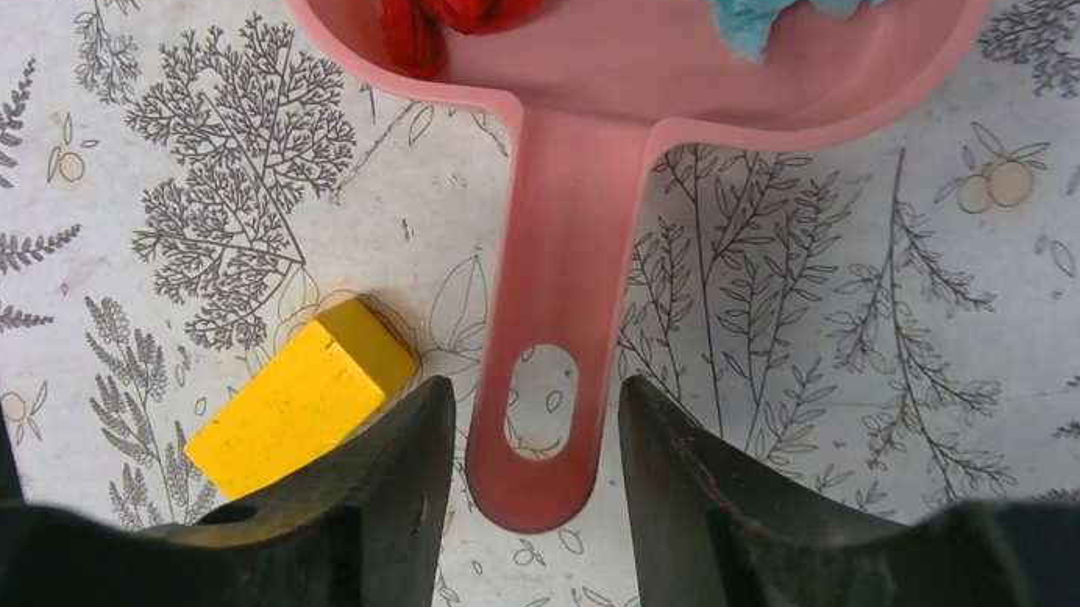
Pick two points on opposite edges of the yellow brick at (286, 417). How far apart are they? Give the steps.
True size ≈ 5.4 cm
Edge pixels: (216, 481), (384, 328)
Size in pixels = sqrt((384 - 216)^2 + (481 - 328)^2) = 227 px
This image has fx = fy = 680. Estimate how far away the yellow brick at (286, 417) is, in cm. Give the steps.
Distance = focal length * true size / size in pixels = 680 * 5.4 / 227 = 16.2 cm
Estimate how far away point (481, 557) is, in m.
0.186
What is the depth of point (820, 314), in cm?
16.3
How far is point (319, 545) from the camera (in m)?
0.060
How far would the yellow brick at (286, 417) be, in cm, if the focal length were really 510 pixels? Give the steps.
Distance = focal length * true size / size in pixels = 510 * 5.4 / 227 = 12.1 cm
